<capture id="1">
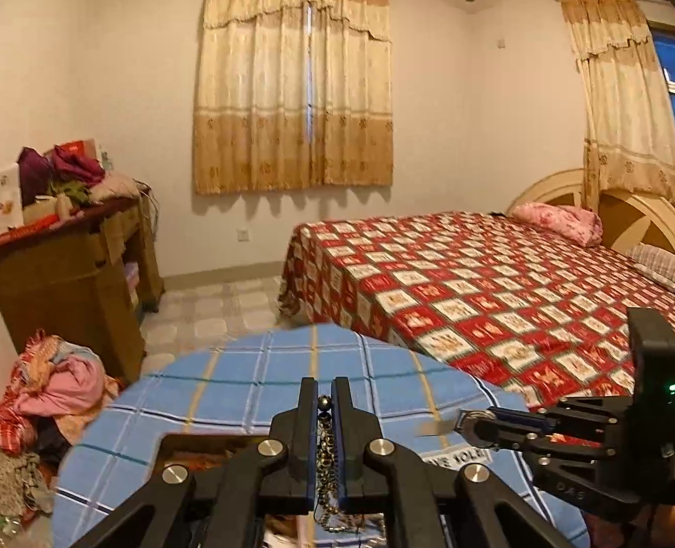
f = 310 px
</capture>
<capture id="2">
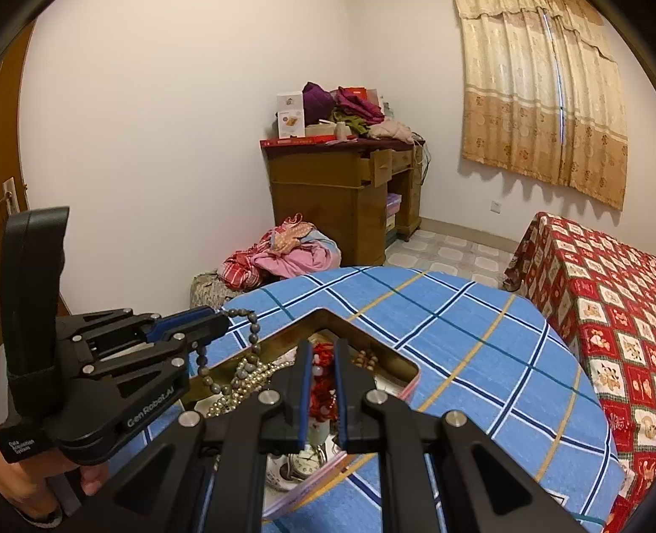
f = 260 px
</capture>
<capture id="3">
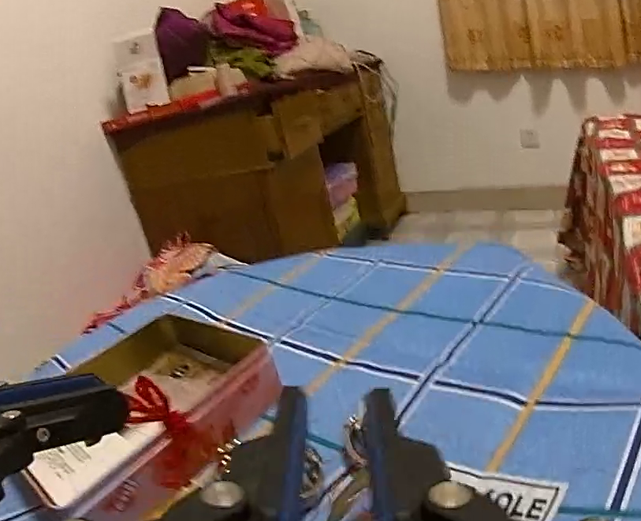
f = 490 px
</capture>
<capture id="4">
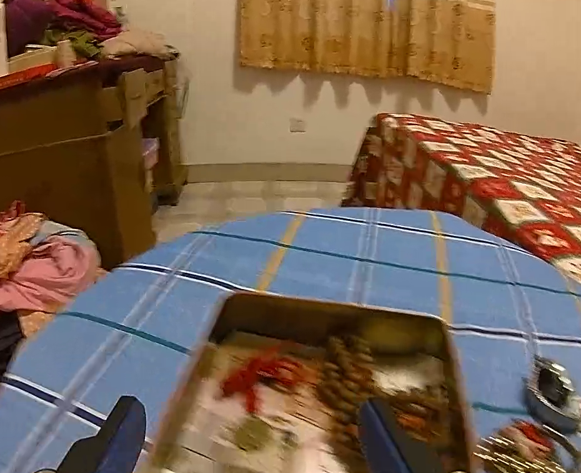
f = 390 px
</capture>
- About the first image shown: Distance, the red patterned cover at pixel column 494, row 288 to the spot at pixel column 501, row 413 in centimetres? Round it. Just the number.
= 64
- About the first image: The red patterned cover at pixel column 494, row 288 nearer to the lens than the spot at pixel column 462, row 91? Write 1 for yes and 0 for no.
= 1
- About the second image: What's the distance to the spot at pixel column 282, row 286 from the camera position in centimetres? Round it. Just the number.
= 41
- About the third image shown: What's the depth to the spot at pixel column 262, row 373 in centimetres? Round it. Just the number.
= 34
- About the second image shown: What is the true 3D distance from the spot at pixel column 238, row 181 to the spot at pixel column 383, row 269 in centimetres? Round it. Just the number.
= 105
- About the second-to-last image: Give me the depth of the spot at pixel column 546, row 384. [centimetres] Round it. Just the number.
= 28
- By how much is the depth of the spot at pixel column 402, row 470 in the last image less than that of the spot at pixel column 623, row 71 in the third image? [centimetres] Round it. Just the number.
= 163
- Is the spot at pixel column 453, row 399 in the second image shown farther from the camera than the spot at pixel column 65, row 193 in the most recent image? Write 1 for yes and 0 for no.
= 0
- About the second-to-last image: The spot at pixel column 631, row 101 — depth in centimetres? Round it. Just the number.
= 174
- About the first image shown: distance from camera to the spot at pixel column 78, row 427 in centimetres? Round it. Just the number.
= 66
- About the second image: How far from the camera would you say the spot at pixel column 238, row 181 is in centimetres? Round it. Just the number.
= 122
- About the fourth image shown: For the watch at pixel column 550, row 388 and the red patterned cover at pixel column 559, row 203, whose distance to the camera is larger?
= red patterned cover
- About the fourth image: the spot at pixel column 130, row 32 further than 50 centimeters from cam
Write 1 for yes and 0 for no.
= 1
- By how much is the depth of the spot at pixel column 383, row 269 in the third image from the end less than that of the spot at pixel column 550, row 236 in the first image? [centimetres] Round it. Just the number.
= 108
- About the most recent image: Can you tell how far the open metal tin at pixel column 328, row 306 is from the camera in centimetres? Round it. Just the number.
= 24
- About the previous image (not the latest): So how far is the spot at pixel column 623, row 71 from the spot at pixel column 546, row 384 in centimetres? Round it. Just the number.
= 206
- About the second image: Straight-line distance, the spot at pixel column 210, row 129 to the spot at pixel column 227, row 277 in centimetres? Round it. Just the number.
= 71
